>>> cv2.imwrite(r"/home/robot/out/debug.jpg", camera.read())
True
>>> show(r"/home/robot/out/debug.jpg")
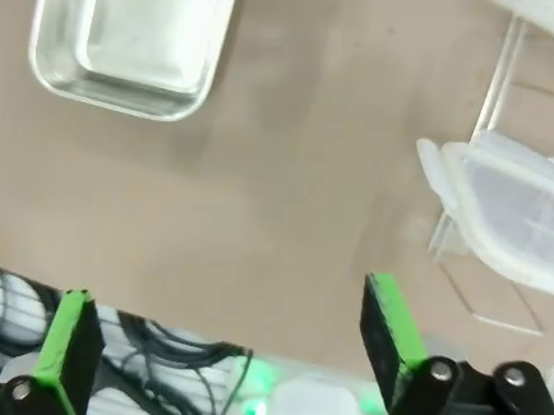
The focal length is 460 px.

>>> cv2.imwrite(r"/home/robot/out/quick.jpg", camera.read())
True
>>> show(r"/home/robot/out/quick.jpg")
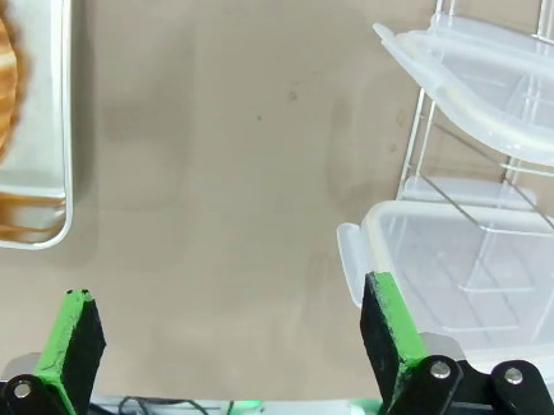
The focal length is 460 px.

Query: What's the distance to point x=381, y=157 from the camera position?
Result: Approx. 0.325 metres
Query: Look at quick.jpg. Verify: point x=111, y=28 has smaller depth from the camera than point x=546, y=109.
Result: Yes
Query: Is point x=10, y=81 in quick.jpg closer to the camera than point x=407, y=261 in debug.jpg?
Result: Yes
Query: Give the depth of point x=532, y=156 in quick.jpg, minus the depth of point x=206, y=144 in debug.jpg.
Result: -0.182 metres
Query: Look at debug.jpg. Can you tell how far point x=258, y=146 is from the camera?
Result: Approx. 0.346 metres
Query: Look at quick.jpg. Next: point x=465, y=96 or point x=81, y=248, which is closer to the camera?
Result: Point x=465, y=96
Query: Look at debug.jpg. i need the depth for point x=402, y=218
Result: Approx. 0.362 metres
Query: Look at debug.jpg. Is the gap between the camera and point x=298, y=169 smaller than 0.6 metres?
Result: Yes
